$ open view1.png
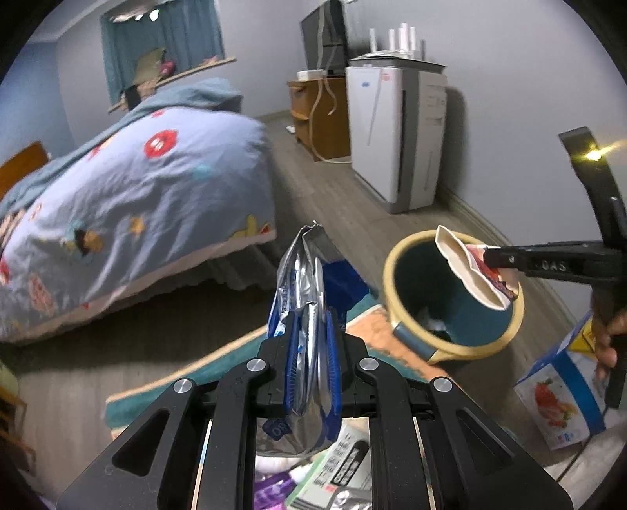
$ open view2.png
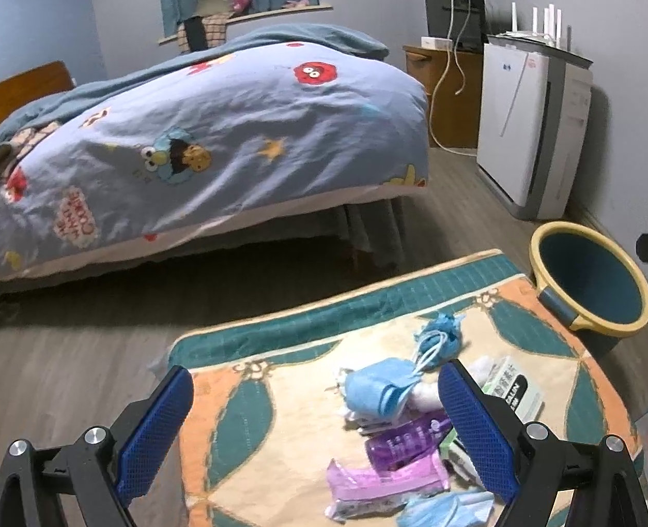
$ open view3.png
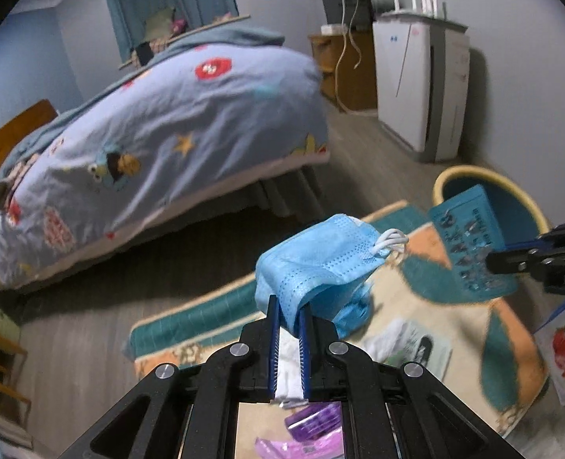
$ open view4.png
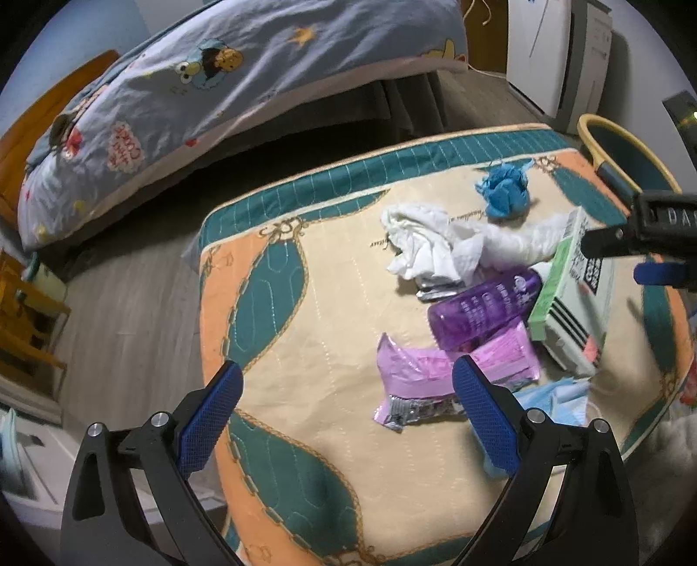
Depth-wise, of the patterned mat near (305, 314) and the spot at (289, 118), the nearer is the patterned mat near (305, 314).
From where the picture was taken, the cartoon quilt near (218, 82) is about 36.4 cm away.
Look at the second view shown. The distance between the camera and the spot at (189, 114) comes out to 53.3 cm.
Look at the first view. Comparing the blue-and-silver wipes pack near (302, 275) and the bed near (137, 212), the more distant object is the bed.
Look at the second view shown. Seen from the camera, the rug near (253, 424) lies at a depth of 30.7 cm.
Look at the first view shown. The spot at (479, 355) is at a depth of 24.9 cm.
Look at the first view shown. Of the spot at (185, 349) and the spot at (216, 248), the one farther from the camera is the spot at (185, 349).
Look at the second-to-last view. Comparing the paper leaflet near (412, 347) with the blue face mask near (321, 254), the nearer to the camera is the blue face mask.
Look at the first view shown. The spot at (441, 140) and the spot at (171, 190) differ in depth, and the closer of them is the spot at (171, 190).
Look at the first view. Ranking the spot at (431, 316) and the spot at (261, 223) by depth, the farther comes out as the spot at (431, 316).
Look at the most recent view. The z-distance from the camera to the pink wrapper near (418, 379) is 14.6 cm.
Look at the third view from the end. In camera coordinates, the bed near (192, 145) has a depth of 54.7 cm.
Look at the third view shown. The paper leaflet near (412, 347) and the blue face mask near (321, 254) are 17.5 cm apart.
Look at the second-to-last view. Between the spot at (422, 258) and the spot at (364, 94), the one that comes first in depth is the spot at (422, 258).
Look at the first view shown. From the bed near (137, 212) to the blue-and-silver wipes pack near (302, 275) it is 42.5 cm.
